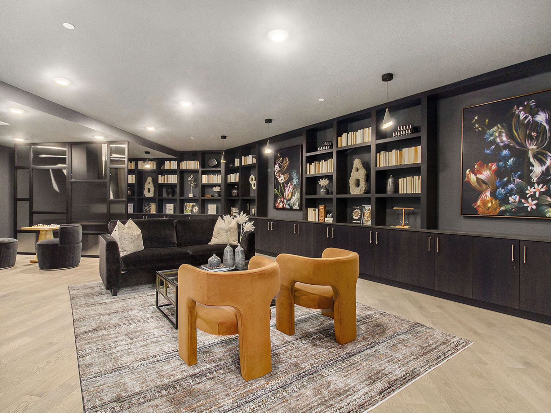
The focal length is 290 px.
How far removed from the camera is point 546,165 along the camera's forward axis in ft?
11.0

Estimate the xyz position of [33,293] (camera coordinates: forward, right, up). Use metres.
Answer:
(3.81, -3.28, -1.18)

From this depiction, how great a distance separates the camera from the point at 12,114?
444 cm

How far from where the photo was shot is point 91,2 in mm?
2252

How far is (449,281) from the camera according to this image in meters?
3.76

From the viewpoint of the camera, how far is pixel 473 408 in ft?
5.80

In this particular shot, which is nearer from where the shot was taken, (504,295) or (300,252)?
(504,295)

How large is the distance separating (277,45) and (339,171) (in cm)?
293

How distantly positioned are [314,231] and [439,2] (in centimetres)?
393

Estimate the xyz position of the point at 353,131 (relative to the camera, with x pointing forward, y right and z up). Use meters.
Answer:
(5.34, 1.41, 1.37)

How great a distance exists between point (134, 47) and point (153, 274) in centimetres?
293

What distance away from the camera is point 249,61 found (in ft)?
10.6

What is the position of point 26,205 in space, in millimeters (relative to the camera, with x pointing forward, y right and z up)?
(6721, -5970, 14)

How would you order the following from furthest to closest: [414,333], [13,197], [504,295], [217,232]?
1. [13,197]
2. [217,232]
3. [504,295]
4. [414,333]

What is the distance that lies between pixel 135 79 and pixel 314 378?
3.86 m

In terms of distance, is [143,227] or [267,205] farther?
[267,205]

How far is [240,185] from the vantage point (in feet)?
25.7

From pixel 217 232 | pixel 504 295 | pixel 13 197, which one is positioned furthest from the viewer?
pixel 13 197

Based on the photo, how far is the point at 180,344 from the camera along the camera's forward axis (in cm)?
227

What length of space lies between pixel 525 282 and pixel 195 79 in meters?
4.45

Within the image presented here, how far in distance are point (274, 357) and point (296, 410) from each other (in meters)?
0.59

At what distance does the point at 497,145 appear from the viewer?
3718 millimetres

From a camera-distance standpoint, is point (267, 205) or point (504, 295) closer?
point (504, 295)
